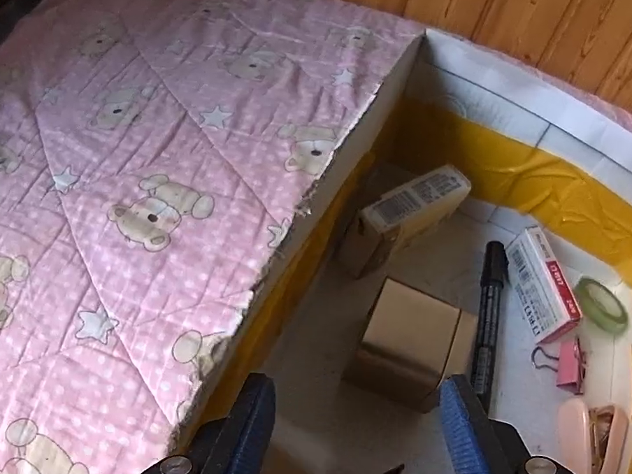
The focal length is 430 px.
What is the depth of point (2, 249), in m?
0.221
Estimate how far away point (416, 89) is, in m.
0.243
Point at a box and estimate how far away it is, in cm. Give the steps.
Position in the image: (415, 340)
Endpoints: (365, 327), (466, 371)
Span in pixels = √((466 - 365)² + (371 - 327)²) = 110 px
Actual span ≈ 5.3 cm
Distance = focal length × actual span / span in pixels = 430 × 5.3 / 110 = 20.7 cm
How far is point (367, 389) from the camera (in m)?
0.225
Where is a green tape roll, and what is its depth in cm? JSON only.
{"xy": [602, 305], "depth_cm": 28.9}
